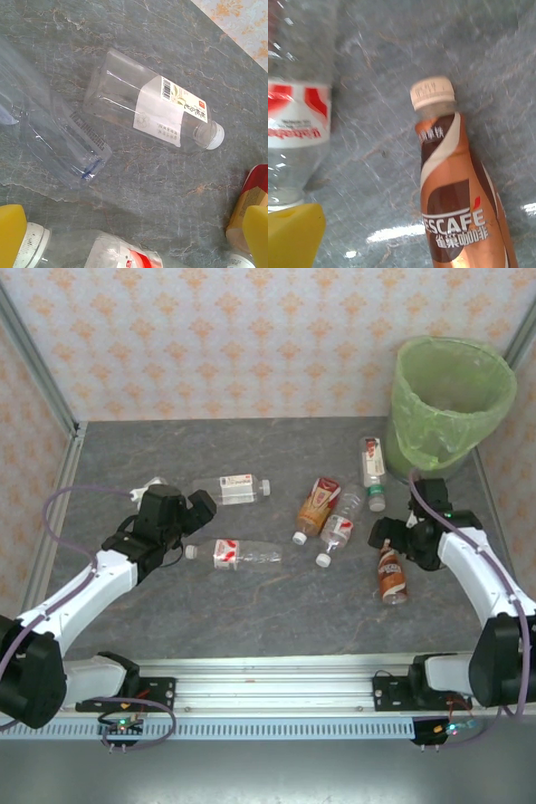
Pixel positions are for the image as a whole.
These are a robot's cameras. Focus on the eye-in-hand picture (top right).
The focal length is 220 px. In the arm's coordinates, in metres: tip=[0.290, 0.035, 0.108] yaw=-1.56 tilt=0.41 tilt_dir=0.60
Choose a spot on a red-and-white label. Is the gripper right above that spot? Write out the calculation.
Red-and-white label: pixel (286, 111)
Spot straight below the gripper: (450, 179)
Offset right in the image ≈ -0.115 m
Offset up in the image ≈ 0.042 m
Image right, in the arm's axes = (cos(yaw), sin(yaw)) = (cos(-1.56), sin(-1.56)) = (0.011, -1.000)
Image up, in the arm's axes = (-sin(yaw), cos(yaw)) = (1.000, 0.011)
Move = offset right × image right + offset up × image up = -0.115 × (0.011, -1.000) + 0.042 × (1.000, 0.011) = (0.041, 0.115) m
Target = tip + move = (0.290, 0.035) + (0.041, 0.115) = (0.331, 0.150) m
Distance to move = √(0.041² + 0.115²) = 0.122 m
Lined up (within 0.02 m)? 0.122 ≥ 0.02, so no
